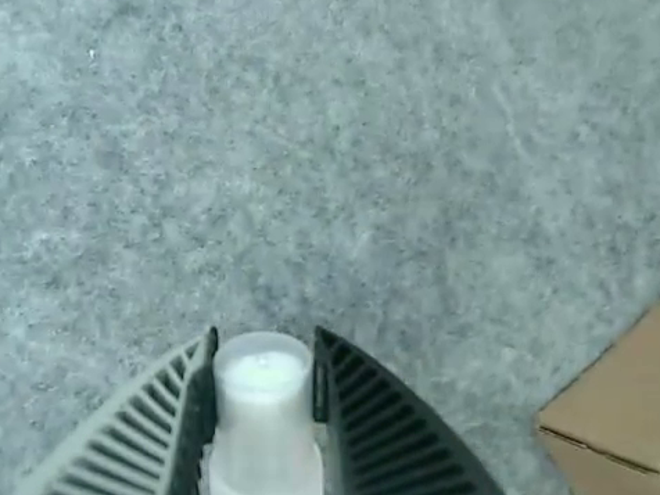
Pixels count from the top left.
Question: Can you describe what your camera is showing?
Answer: My camera shows two dark ribbed gripper fingers on either side of a white cylindrical object with a translucent top, above a mottled grey surface with a piece of brown cardboard at the lower right.

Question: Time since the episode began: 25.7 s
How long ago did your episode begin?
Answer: My episode began 25.7 seconds ago.

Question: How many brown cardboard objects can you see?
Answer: I can see one brown cardboard object.

Question: Straight-line distance, pixel (258, 341) to the cardboard box seen at (650, 431), in cm?
Answer: Approximately 14.1 centimetres.

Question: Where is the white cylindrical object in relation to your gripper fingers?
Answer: It is between my two gripper fingers.

